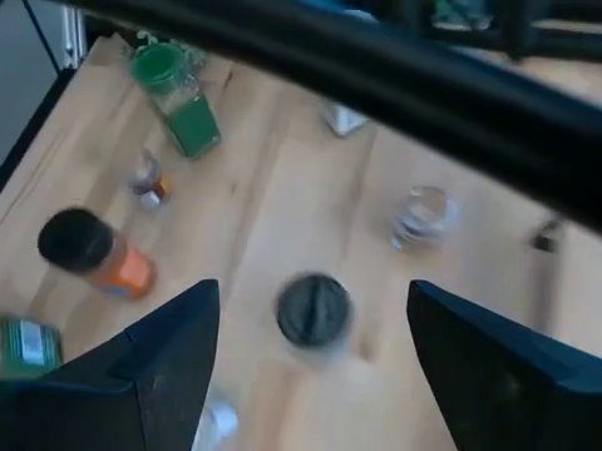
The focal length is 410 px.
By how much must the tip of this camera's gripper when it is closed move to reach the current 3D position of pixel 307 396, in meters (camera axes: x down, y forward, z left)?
(0.112, 0.201, -0.001)

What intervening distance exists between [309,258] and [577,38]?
350 millimetres

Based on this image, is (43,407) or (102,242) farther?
(102,242)

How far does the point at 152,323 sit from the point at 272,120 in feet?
1.206

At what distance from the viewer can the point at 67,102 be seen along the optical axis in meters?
0.454

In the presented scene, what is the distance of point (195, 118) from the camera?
1.191ft

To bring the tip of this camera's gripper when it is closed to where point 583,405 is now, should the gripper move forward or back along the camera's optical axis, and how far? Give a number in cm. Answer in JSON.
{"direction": "back", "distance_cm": 5.5}

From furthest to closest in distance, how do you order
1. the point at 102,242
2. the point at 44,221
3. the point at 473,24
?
the point at 473,24
the point at 44,221
the point at 102,242

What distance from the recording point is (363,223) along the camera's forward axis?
36.6 cm

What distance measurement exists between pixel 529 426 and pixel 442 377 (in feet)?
0.083

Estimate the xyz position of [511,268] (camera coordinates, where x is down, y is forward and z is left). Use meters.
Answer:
(0.036, 0.341, -0.171)

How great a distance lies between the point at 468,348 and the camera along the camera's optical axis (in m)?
0.080

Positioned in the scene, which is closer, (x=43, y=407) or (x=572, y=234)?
(x=43, y=407)

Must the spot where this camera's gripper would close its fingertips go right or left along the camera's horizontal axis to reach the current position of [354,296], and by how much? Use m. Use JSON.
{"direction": "right", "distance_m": 0.039}

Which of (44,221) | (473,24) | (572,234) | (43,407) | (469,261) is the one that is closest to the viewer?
(43,407)

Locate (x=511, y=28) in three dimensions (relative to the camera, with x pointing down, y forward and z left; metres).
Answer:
(-0.095, 0.201, -0.101)

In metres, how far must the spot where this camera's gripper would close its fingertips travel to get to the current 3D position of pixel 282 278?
0.243

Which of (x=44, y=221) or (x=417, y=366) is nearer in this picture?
(x=417, y=366)

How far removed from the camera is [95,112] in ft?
1.457

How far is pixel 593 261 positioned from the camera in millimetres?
294

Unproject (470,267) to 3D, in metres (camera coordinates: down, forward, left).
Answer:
(0.035, 0.344, -0.140)

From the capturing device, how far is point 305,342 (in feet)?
0.765

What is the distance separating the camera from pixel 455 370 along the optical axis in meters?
0.084

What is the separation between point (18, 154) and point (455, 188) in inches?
17.93

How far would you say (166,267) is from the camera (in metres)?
0.361

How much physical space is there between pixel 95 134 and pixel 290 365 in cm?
32.0

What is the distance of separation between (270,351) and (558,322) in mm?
206
